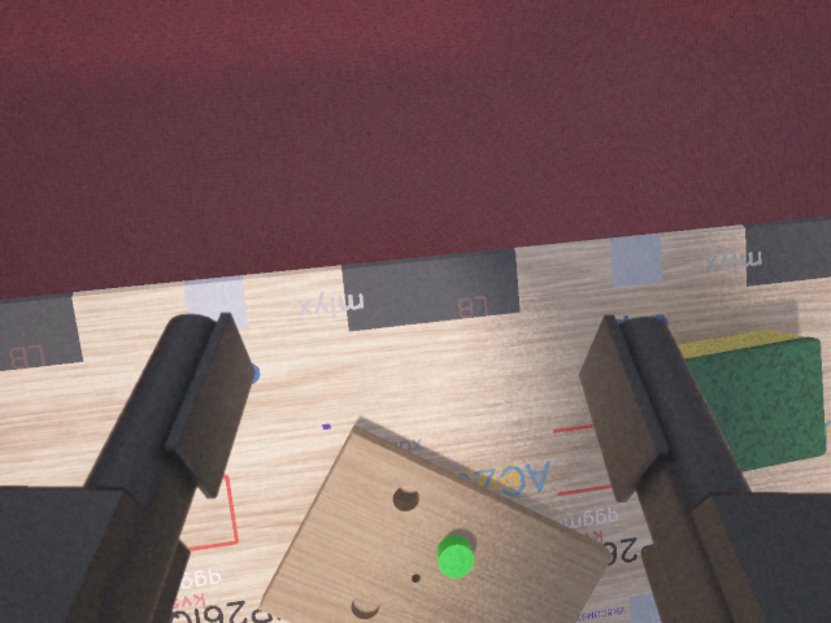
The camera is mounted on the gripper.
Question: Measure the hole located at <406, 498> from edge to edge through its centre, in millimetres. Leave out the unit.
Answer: 13

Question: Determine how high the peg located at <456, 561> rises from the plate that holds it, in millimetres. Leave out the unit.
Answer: 7

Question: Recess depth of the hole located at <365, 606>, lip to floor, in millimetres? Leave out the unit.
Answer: 3

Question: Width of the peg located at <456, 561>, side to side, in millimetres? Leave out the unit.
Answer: 17

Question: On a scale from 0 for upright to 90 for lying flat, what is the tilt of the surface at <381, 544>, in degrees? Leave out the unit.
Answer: 90

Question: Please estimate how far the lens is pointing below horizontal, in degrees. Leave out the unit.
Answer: 82

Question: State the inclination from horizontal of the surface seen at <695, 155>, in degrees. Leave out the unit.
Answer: 0

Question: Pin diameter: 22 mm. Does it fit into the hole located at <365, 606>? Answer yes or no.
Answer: No

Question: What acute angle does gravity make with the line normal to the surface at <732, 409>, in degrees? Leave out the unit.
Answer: 0

